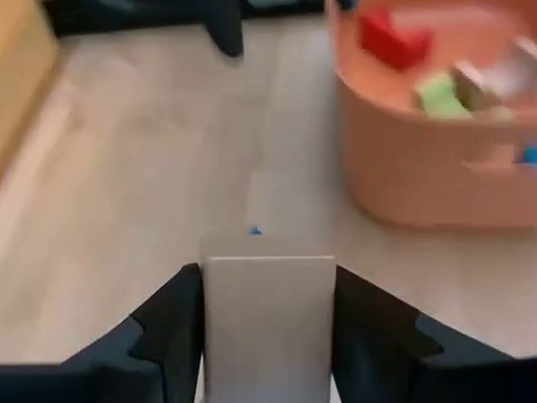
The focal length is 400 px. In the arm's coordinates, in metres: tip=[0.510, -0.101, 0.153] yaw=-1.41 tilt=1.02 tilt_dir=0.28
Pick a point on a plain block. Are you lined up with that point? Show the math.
Plain block: pixel (269, 330)
Where the gripper would land if lowered straight down: (258, 281)
Error right in the image ≈ 0.002 m
Error up in the image ≈ -0.019 m
Image right, in the arm's axes = (cos(yaw), sin(yaw)) = (cos(-1.41), sin(-1.41)) = (0.160, -0.987)
Image up, in the arm's axes = (-sin(yaw), cos(yaw)) = (0.987, 0.160)
Move = error right × image right + error up × image up = 0.002 × (0.160, -0.987) + (-0.019) × (0.987, 0.160) = (-0.018, -0.005) m
New position = tip + move = (0.510, -0.101) + (-0.018, -0.005) = (0.492, -0.106) m
Distance to move = √((-0.018)² + (-0.005)²) = 0.019 m
Lined up (within 0.02 m)? 0.019 < 0.02, so yes
